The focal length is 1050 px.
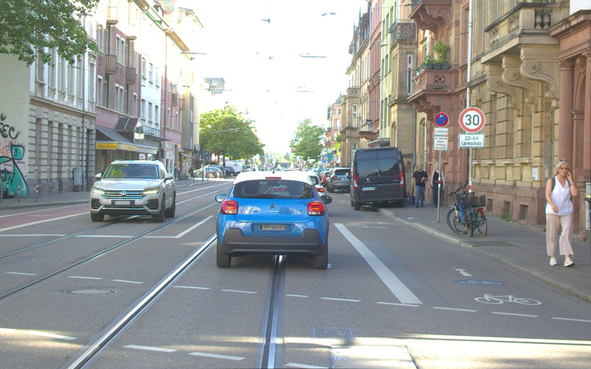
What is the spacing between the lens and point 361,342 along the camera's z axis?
31.0ft

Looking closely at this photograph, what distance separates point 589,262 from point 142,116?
55093mm

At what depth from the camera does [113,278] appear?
13964mm

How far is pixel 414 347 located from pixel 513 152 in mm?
23740

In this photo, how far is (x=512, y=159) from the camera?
31767 mm

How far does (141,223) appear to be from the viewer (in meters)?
27.2

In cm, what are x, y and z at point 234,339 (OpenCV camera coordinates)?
(-53, 141, 943)

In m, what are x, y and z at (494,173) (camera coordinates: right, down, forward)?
(6.68, -0.24, 35.02)

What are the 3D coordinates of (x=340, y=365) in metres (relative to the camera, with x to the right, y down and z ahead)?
(0.38, 1.47, 8.41)

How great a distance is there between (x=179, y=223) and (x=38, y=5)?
1737cm

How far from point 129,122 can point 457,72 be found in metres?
32.4

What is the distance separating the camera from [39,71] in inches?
1798

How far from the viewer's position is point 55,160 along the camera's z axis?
48776 mm

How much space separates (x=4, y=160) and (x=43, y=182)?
6.24ft

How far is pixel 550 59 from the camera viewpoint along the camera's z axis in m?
24.9

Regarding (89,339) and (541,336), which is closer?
(89,339)

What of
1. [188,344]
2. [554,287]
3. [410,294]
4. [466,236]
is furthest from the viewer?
[466,236]

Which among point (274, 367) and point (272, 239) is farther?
point (272, 239)

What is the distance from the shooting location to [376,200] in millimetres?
42325

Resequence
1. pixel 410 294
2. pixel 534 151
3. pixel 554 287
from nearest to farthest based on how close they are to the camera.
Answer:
pixel 410 294 → pixel 554 287 → pixel 534 151

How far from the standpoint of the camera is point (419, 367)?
27.3 feet

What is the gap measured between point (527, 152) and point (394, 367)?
72.3 ft

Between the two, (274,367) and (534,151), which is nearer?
(274,367)
